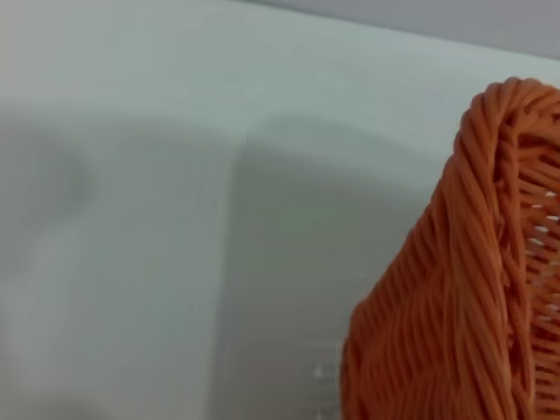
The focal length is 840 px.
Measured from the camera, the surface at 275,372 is 0.287 m away.
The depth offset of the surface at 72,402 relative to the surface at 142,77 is -0.059 m.
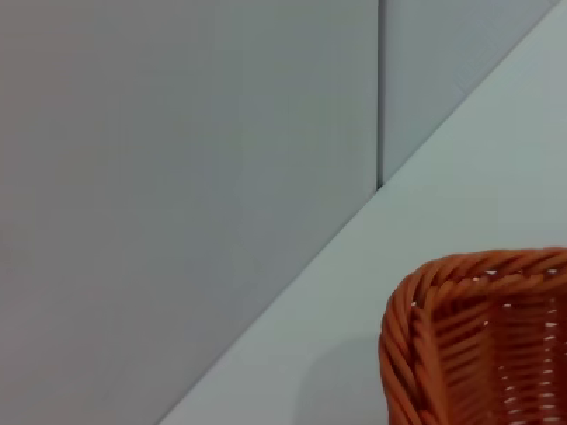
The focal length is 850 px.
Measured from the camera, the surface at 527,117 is 0.531 m away.
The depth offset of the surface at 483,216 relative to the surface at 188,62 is 0.196 m.
